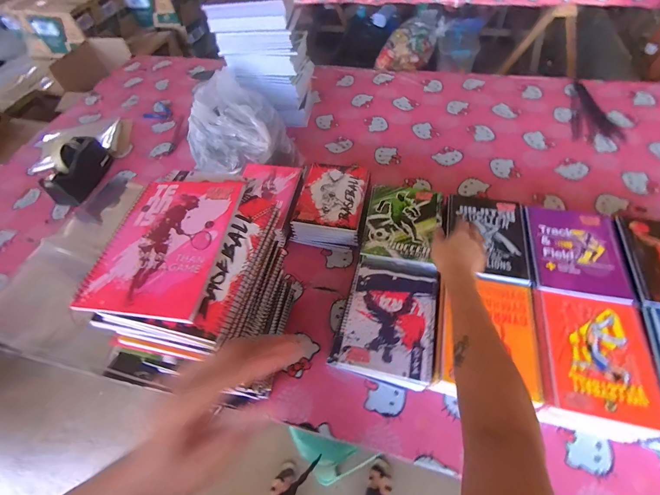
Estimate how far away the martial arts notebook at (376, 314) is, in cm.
55.5
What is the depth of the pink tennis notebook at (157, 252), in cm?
38.2
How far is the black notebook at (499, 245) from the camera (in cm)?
63.1
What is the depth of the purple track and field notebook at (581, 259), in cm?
59.0
